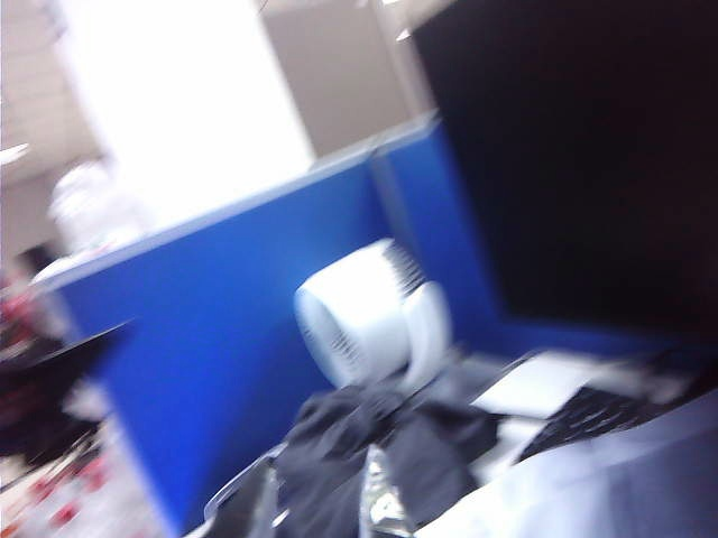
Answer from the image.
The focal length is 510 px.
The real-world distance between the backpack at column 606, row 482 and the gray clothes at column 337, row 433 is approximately 32 centimetres.
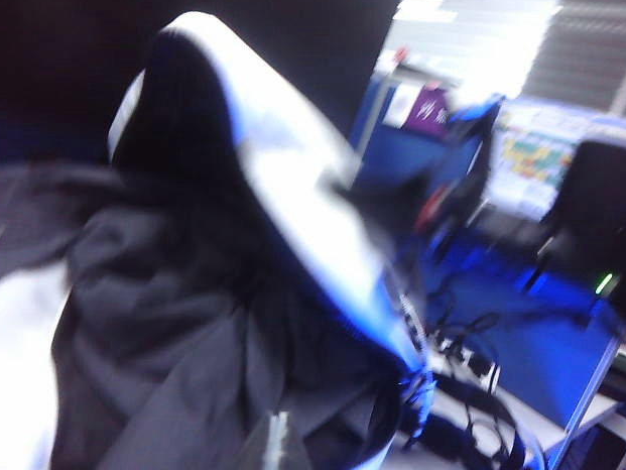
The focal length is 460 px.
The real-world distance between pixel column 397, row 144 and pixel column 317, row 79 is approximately 38 centimetres.
